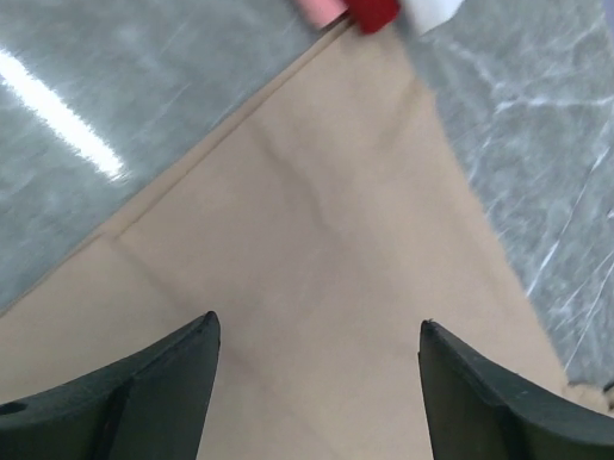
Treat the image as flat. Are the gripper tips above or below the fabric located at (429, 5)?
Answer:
below
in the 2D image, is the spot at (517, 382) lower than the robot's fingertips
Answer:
yes
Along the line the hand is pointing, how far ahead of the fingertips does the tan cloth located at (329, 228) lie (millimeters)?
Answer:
131 millimeters
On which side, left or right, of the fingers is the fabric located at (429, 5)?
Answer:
right
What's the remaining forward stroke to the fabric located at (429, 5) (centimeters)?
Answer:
18.4 centimeters
